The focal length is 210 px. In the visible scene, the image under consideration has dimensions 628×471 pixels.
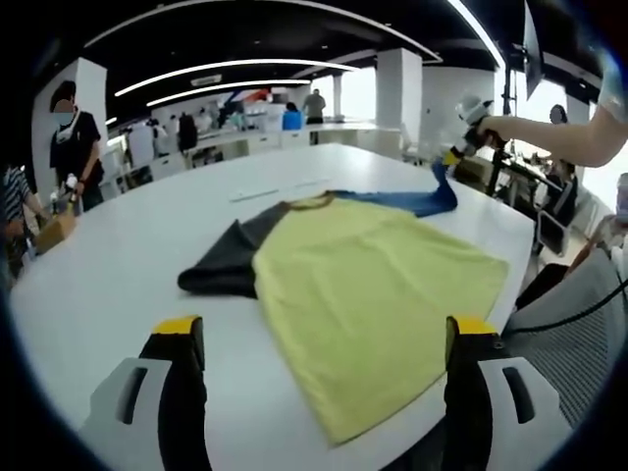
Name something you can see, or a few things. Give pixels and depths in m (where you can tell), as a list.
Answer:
- large white round-edged table (118, 274)
- dark grey sleeve (221, 265): 0.264 m
- blue sleeve (412, 201): 0.456 m

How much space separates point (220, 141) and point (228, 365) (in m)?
2.538

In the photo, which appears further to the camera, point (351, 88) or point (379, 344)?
point (351, 88)

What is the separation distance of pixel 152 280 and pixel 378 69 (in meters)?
4.888

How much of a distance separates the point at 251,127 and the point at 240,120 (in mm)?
397

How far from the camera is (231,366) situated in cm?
16.4

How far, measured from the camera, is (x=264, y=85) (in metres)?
5.077

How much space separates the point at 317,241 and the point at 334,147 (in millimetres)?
895

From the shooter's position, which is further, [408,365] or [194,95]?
[194,95]

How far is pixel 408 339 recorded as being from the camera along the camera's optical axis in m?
0.189

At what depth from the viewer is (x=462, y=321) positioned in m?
0.083

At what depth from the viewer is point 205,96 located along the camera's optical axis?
4.408 metres

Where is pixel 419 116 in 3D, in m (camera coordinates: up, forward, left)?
(2.464, 3.599, -2.055)

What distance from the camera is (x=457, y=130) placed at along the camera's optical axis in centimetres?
320.1

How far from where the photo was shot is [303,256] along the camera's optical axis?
0.304 meters

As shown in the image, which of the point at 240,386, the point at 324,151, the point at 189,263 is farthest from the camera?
the point at 324,151

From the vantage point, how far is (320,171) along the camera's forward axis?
2.271 feet

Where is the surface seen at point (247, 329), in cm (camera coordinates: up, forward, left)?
(-10.9, 20.5, 8.4)
